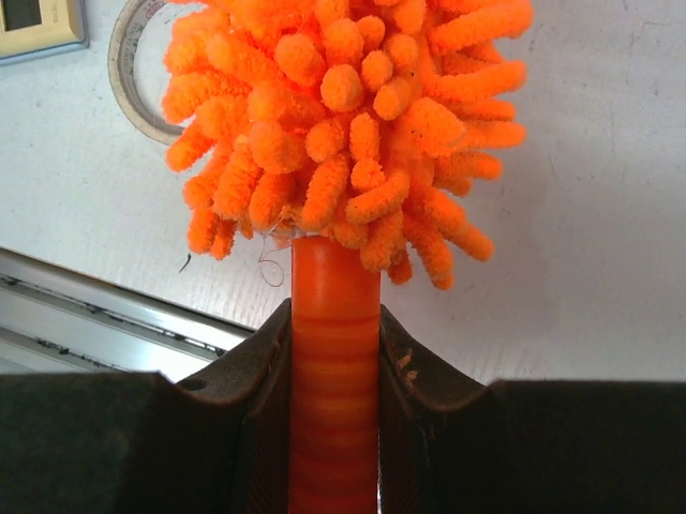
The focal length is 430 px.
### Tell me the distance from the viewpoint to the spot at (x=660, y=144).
~19.0 centimetres

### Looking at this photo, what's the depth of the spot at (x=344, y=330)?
~10.9 centimetres

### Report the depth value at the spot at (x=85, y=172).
~23.9 centimetres

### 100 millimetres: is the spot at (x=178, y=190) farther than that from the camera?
yes

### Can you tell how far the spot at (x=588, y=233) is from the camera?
~19.7 centimetres

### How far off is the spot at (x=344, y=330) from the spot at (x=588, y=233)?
~14.7 centimetres

